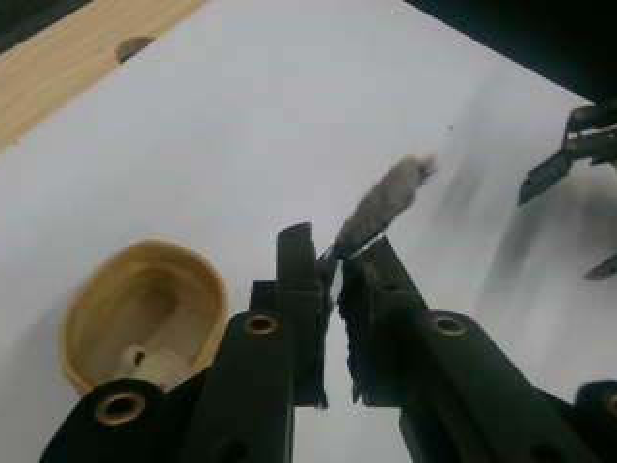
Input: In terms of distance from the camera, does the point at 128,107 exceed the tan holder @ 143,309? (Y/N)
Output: Y
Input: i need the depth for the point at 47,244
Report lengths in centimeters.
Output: That's 26.5cm.
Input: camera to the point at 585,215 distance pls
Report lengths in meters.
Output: Close to 0.388m.
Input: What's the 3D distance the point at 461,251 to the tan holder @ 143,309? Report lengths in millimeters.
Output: Roughly 242mm in a straight line.
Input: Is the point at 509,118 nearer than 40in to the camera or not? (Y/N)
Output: Y
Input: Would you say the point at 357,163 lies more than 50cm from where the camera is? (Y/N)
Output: N
